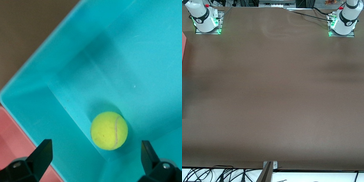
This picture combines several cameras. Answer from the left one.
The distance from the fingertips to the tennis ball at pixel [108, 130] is 83 mm.
